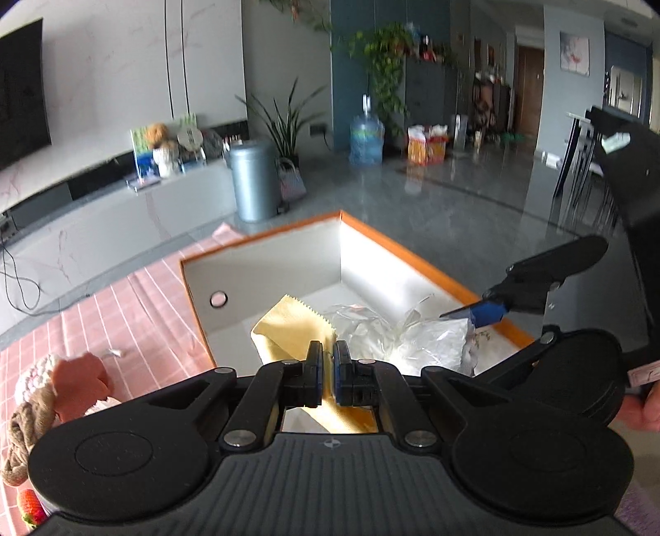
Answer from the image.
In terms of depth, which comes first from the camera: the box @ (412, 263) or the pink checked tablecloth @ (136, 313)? the box
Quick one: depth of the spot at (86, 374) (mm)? 252 millimeters
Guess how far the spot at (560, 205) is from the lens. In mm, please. 1870 millimeters
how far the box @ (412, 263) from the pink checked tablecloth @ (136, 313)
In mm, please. 398 millimeters
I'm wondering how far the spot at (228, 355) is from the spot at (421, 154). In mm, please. 2538 millimeters
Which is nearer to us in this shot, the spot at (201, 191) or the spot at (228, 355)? the spot at (228, 355)
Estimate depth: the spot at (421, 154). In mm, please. 2427 millimeters
